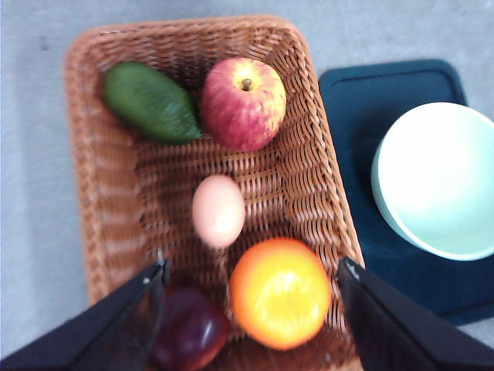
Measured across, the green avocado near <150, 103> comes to 1.9 inches.
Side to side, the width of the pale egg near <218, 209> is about 1.7 inches.
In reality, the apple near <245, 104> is 2.7 inches wide.
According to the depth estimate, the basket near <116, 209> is 10.8 inches from the camera.
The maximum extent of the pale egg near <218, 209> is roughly 2.4 inches.
